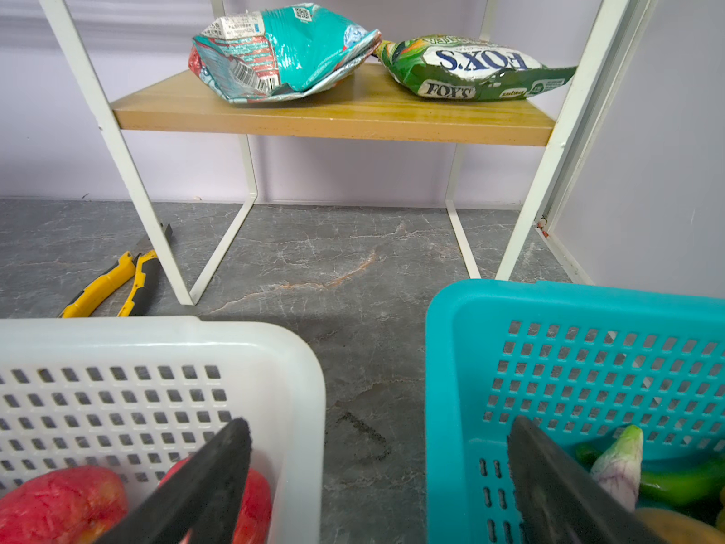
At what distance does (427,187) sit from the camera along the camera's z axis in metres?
0.433

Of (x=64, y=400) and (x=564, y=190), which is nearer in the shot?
(x=64, y=400)

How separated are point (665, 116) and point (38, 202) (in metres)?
0.756

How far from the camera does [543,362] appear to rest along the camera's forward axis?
0.575ft

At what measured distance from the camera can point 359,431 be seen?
21.5cm

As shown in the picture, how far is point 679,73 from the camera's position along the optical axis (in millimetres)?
267

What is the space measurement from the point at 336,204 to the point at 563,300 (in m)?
0.330

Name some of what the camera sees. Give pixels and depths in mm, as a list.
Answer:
- little shelf (335, 118): 187 mm

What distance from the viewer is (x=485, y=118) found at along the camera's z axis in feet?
0.639

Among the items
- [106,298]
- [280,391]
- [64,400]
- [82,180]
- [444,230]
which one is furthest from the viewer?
[82,180]

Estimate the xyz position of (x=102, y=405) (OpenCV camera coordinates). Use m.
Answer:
(-0.124, 0.060, 0.156)

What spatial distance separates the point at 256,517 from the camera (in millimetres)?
143

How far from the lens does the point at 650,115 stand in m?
0.296

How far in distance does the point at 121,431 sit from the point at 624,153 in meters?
0.495

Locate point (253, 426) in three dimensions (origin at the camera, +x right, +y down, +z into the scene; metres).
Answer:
(-0.053, 0.071, 0.155)

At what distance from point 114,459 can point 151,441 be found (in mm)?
20

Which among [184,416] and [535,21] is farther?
[535,21]

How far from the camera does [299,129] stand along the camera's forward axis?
191mm
